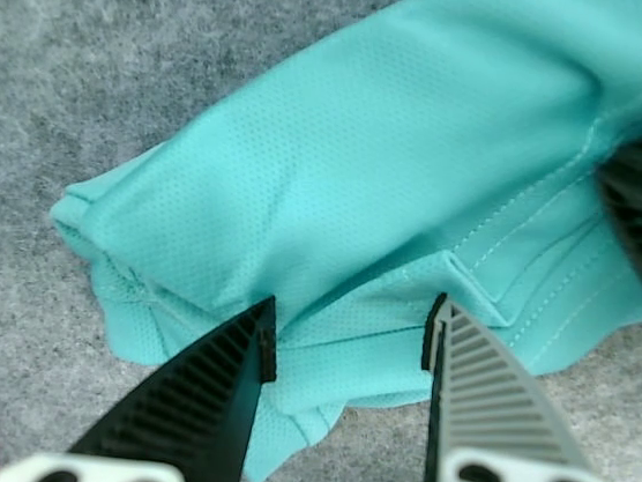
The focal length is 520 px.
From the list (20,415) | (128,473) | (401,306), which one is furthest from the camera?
(20,415)

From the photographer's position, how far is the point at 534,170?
0.13m

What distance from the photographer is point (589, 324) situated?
144mm

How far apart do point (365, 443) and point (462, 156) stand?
0.349ft

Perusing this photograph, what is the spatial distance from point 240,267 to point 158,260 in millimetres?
20

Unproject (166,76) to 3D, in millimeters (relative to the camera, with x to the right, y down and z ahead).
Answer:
(-39, -42, 132)

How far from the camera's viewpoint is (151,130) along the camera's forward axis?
13.7 centimetres

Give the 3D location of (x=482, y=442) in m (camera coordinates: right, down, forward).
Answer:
(0.025, 0.031, 0.082)

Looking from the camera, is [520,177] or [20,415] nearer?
[520,177]

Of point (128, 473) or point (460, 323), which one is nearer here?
point (128, 473)

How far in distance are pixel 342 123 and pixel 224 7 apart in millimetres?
41

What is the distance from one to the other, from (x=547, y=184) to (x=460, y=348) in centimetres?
5.1

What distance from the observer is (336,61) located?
118 millimetres

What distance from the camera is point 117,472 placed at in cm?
7.3

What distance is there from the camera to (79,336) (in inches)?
6.42

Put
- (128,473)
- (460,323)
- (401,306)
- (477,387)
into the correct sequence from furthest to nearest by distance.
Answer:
1. (401,306)
2. (460,323)
3. (477,387)
4. (128,473)

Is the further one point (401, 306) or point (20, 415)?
point (20, 415)

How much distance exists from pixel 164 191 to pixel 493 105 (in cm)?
7.8

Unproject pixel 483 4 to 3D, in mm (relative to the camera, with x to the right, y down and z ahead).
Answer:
(34, -50, 112)

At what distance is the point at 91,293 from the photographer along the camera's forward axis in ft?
0.52

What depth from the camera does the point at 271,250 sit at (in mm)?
126

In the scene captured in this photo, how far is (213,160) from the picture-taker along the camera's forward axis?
0.12 meters

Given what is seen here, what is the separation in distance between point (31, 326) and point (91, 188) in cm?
6.1
